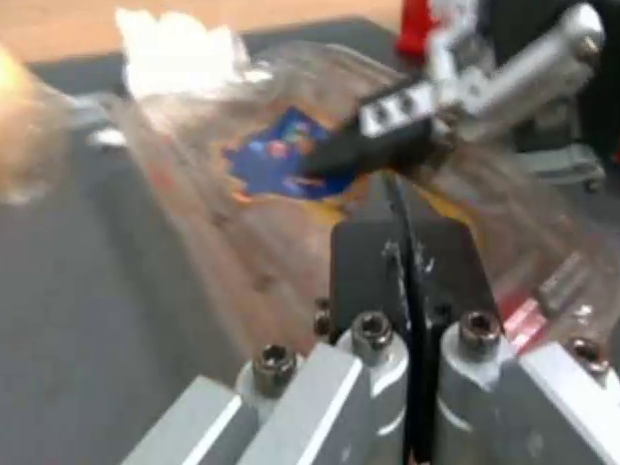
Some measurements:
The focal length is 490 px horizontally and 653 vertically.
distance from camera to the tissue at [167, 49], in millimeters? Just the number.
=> 279
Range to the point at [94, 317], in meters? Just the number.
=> 0.184
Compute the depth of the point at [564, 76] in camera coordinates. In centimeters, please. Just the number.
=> 12.4
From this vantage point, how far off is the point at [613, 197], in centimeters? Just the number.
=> 25.1
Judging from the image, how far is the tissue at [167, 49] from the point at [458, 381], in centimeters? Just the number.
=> 24.0
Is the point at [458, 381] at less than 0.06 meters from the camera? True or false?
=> false
